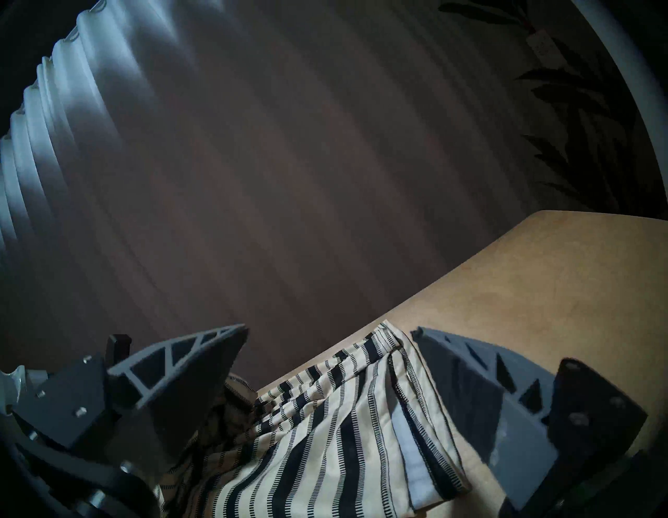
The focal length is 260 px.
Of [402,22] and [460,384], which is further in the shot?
[402,22]

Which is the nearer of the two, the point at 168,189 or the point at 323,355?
the point at 323,355

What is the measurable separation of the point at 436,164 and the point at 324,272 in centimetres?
55.0

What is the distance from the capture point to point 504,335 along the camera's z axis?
0.231 metres

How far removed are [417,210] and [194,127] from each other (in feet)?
2.872

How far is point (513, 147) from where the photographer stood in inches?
32.10

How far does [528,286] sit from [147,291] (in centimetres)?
125.7

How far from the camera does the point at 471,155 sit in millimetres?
834

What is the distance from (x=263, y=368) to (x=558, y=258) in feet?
3.460

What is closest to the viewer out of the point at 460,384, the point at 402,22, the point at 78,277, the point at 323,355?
the point at 460,384

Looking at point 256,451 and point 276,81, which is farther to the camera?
point 276,81

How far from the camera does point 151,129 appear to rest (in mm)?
892

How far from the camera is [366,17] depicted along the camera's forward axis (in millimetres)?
774

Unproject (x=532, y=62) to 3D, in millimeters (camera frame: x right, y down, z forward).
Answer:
(776, -748, 749)

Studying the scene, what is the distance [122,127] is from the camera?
899 mm

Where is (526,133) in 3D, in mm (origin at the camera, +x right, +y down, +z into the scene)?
(712, -450, 801)

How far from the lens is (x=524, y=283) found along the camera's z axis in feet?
0.895

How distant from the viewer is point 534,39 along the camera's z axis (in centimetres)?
52.9

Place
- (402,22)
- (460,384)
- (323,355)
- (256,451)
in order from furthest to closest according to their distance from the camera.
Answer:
(402,22) → (323,355) → (256,451) → (460,384)

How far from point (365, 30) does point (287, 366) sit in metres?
1.311

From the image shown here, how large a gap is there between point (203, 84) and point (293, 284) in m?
0.827

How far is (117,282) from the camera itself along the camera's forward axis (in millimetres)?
1010

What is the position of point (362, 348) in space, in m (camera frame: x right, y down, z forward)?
(0.045, 0.130, 0.356)
